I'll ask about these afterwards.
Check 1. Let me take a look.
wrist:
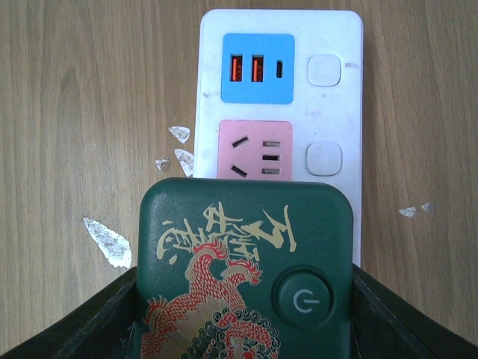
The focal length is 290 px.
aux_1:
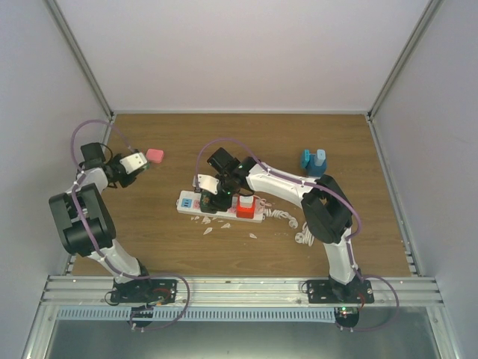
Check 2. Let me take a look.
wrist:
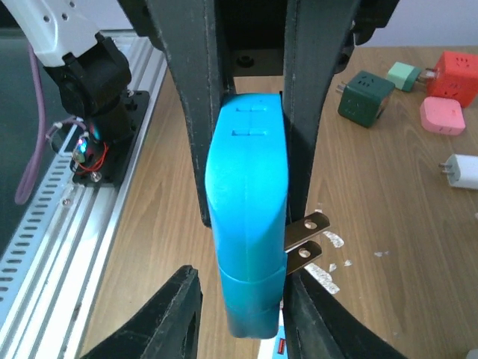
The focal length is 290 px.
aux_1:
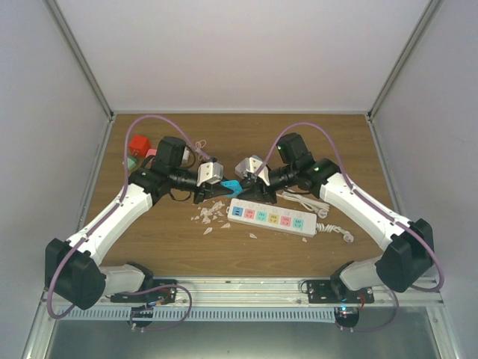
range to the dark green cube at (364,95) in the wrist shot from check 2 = 16 inches.
